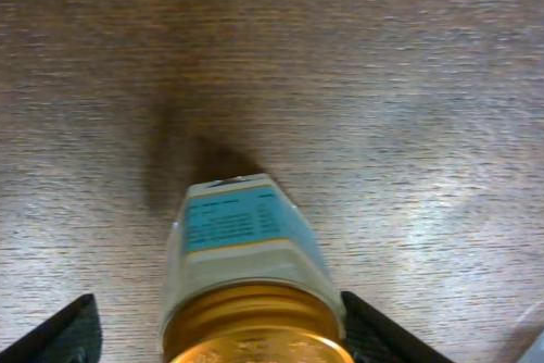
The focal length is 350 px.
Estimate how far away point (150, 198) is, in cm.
10.8
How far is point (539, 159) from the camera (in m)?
0.106
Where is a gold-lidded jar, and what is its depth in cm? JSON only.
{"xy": [254, 332], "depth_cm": 6.1}
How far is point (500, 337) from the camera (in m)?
0.154
